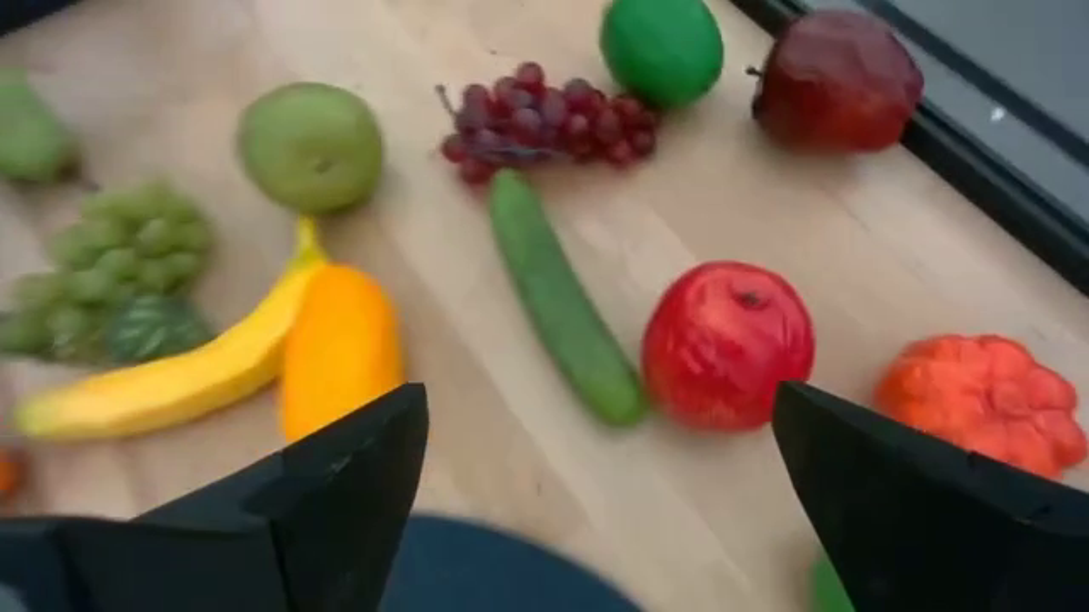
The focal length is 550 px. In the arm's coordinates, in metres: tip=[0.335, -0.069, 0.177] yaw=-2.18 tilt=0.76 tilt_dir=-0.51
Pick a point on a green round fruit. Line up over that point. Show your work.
Green round fruit: at (659, 36)
Going straight down, the gripper lands at: (601, 483)
Gap right in the picture ≈ 0.042 m
Gap up in the picture ≈ 0.248 m
Picture right, in the arm's axes = (cos(yaw), sin(yaw)) = (cos(-2.18), sin(-2.18)) = (-0.572, -0.820)
Picture up, in the arm's axes = (-sin(yaw), cos(yaw)) = (0.820, -0.572)
Move = gap right * picture right + gap up * picture up = 0.042 * (-0.572, -0.820) + 0.248 * (0.820, -0.572) = (0.179, -0.176) m
New position = tip + move = (0.335, -0.069) + (0.179, -0.176) = (0.514, -0.245) m
Length of the move = sqrt(0.179^2 + (-0.176)^2) = 0.251 m
Already lined up (within 0.02 m)? 0.251 >= 0.02, so no
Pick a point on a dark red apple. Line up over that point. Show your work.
Dark red apple: at (838, 99)
Going straight down, the gripper lands at: (601, 483)
Gap right in the picture ≈ 0.133 m
Gap up in the picture ≈ 0.193 m
Picture right, in the arm's axes = (cos(yaw), sin(yaw)) = (cos(-2.18), sin(-2.18)) = (-0.572, -0.820)
Picture up, in the arm's axes = (-sin(yaw), cos(yaw)) = (0.820, -0.572)
Move = gap right * picture right + gap up * picture up = 0.133 * (-0.572, -0.820) + 0.193 * (0.820, -0.572) = (0.082, -0.219) m
New position = tip + move = (0.335, -0.069) + (0.082, -0.219) = (0.417, -0.288) m
Length of the move = sqrt(0.082^2 + (-0.219)^2) = 0.234 m
Already lined up (within 0.02 m)? 0.234 >= 0.02, so no
